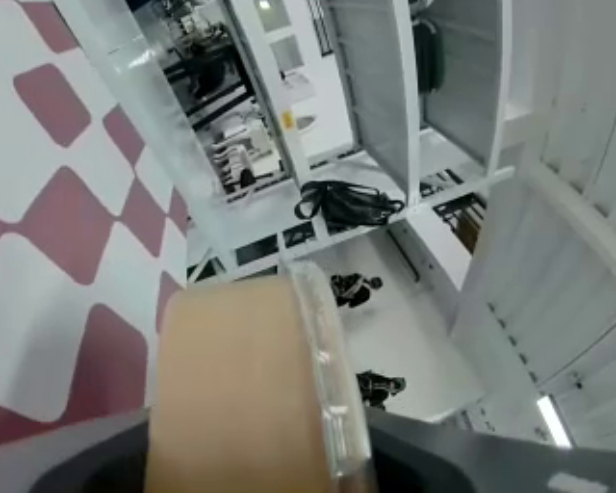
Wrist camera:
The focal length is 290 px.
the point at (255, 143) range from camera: 4.3 m
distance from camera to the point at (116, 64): 0.7 m
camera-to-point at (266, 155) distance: 4.2 m
